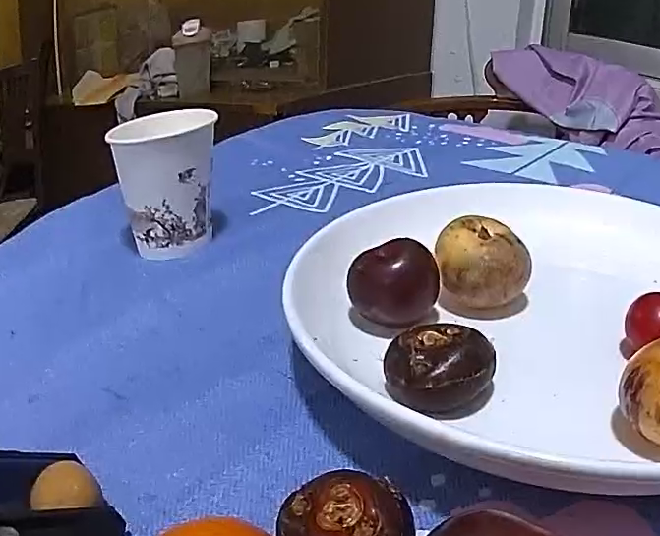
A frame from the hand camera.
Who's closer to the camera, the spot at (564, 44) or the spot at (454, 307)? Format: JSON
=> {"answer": "spot at (454, 307)"}
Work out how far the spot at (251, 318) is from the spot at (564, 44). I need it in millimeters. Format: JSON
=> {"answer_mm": 1413}
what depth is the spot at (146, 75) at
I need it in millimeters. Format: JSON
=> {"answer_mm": 1429}
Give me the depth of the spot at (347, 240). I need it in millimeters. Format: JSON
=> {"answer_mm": 316}
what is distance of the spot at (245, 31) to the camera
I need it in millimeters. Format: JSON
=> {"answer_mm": 1690}
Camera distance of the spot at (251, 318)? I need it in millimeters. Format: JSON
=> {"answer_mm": 305}
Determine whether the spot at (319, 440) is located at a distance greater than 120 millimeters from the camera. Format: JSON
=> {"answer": true}
